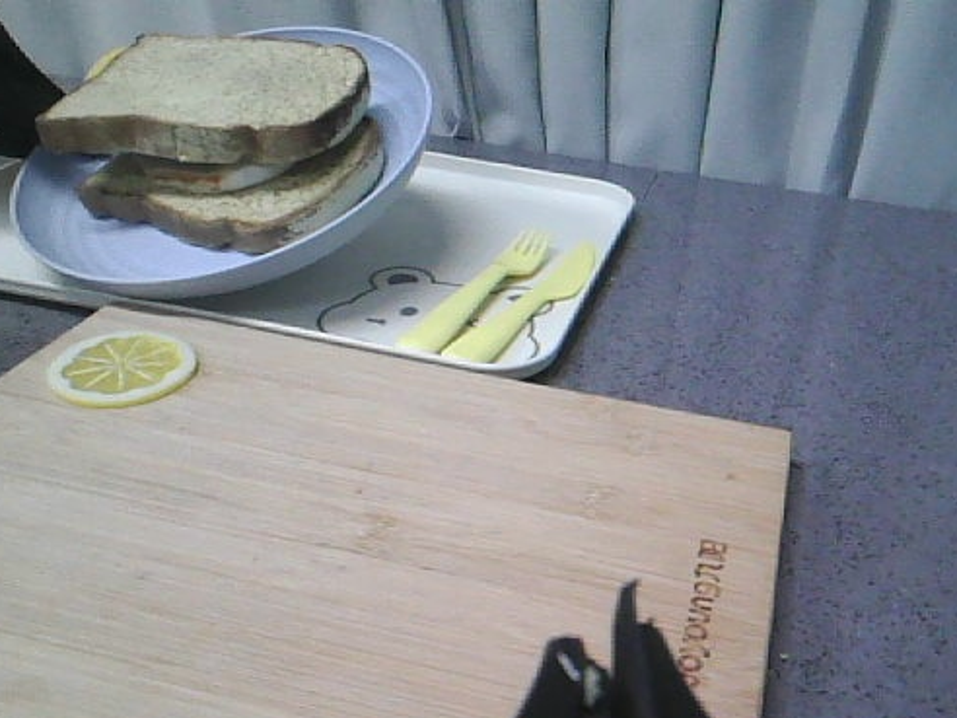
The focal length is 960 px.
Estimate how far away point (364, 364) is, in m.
0.434
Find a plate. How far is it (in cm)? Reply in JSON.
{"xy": [135, 261], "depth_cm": 52.3}
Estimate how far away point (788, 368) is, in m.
0.499
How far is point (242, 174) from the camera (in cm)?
50.8
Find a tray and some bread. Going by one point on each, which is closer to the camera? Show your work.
Tray: at (463, 205), depth ≈ 63.7 cm
Bread: at (187, 98), depth ≈ 51.5 cm
Depths: 51.5 < 63.7
Closer to the camera: bread
